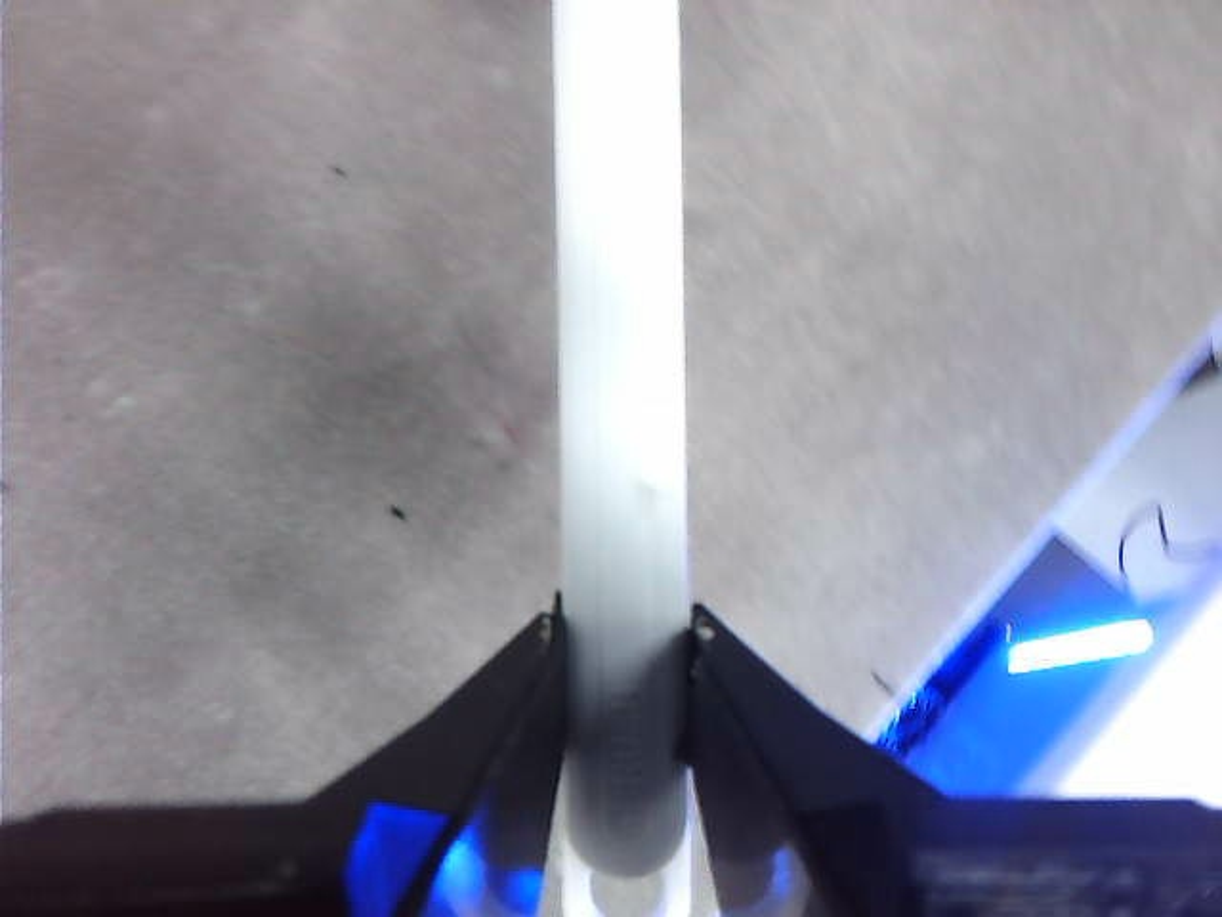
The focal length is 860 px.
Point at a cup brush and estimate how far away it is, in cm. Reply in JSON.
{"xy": [621, 383], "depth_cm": 11.5}
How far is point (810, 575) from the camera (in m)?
0.268
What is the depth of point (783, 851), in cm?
8.1
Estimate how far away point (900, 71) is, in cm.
30.7
